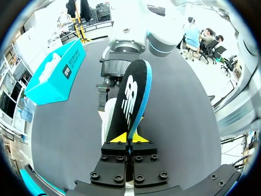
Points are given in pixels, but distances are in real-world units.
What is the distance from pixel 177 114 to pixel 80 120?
34.3 cm

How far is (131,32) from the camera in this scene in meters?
0.147

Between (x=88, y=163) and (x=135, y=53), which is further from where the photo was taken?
(x=88, y=163)

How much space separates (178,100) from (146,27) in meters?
0.270

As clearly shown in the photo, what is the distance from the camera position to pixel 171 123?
252mm

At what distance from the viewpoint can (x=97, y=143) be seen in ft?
0.748

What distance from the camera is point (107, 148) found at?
72 millimetres

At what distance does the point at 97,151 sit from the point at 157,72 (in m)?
0.392

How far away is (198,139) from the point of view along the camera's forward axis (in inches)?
8.38

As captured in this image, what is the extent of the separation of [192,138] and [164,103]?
0.558ft

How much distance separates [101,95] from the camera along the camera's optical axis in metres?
0.214

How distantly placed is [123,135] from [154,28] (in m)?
0.260

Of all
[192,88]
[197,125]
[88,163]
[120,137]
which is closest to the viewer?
[120,137]

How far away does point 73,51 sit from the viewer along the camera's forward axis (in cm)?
33.3

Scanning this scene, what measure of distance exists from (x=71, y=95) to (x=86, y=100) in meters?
0.089

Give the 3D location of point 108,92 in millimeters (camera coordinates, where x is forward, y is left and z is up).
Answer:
(318, 80, 28)

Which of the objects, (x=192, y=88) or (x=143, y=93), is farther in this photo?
(x=192, y=88)

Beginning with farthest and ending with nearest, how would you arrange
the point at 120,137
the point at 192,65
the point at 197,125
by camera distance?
the point at 192,65 > the point at 197,125 > the point at 120,137

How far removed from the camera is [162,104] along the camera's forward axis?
0.288 metres

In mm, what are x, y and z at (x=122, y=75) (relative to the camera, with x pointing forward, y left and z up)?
(127, 11, 37)

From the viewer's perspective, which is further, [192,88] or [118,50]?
[192,88]

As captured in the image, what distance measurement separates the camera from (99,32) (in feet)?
6.809

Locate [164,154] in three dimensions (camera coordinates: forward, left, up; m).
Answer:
(0.206, -0.104, -0.165)
